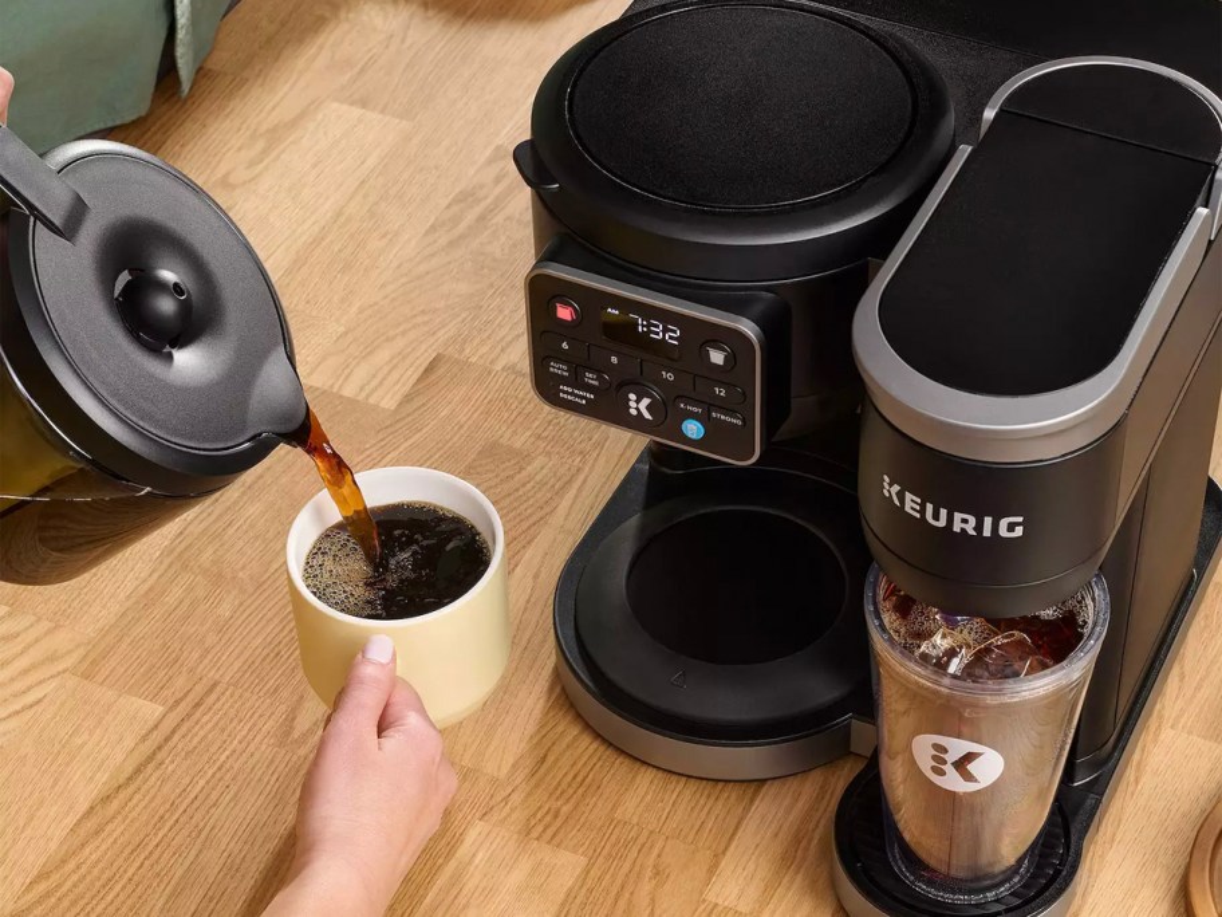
the cream colored mug located at x=426, y=640 observed depth ... 1.092 m
camera depth of the control panel located at x=645, y=361 ... 1.076 m
the plastic tumbler located at x=973, y=758 z distance from camera ... 1.078 m
deeper object, pixel x=591, y=775 vs pixel x=1068, y=307 ... Pixel x=591, y=775
